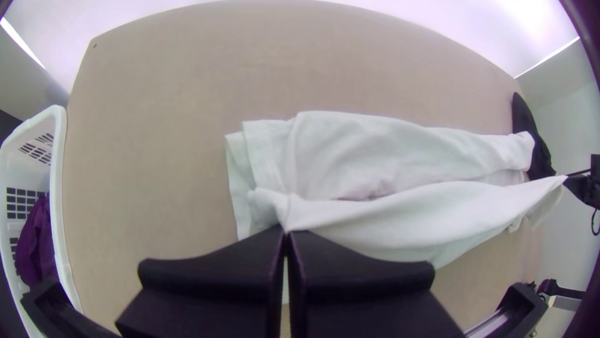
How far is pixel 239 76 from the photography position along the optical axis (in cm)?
21.5

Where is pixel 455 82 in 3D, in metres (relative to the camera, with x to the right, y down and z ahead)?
(0.304, -0.160, 0.267)

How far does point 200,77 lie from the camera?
21.0cm

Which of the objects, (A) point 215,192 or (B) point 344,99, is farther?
(B) point 344,99

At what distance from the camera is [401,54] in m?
0.255

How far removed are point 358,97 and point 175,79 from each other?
0.693 ft

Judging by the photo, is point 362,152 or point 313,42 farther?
point 313,42

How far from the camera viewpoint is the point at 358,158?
0.612 ft

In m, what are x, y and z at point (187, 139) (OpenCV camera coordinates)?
(-0.097, -0.033, 0.198)

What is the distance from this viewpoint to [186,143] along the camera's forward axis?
198 millimetres

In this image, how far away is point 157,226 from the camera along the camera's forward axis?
182 millimetres

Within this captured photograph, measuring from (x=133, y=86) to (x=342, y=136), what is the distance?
0.246m

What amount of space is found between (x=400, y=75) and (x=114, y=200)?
15.26 inches

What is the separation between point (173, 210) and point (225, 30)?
22.3 cm

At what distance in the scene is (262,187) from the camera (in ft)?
0.566

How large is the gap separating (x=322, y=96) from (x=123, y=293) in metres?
0.318

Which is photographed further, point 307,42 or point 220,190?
point 307,42

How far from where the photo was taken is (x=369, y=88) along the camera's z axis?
234mm

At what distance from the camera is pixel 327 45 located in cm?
23.7

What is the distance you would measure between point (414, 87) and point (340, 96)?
0.416 feet

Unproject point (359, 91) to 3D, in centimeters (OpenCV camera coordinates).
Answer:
(8.8, -9.7, 23.1)
